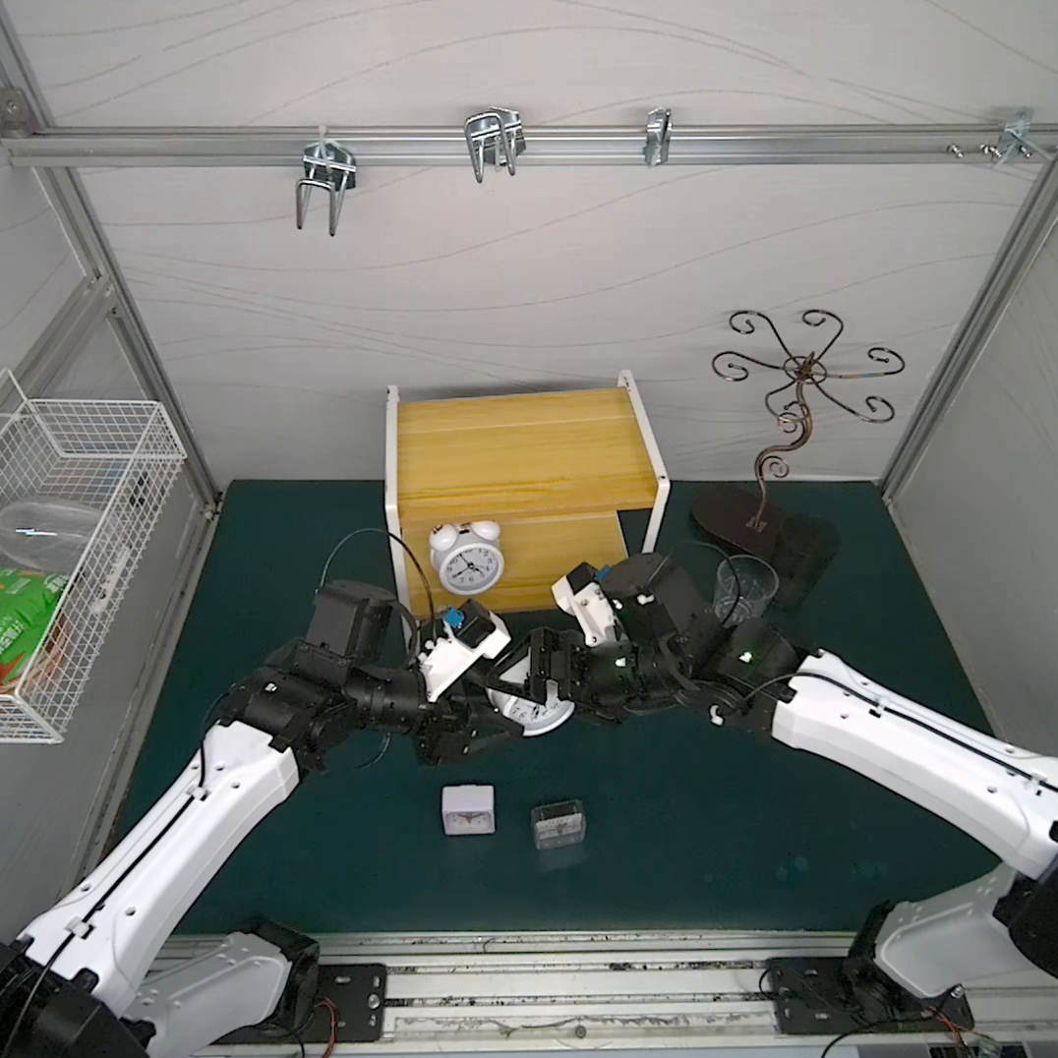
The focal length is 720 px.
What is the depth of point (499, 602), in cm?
88.3
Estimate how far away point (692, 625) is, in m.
0.573
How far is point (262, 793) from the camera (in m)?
0.499
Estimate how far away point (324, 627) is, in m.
0.596
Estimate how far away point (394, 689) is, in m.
0.641
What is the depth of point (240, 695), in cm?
54.7
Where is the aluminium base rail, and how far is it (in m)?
(777, 991), 0.746 m
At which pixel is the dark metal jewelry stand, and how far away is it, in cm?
(798, 550), 100.6 cm
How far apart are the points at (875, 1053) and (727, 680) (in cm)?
49.7
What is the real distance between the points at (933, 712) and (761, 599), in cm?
54.7
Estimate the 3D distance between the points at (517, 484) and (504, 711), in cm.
24.7
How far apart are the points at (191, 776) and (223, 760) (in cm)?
2.2
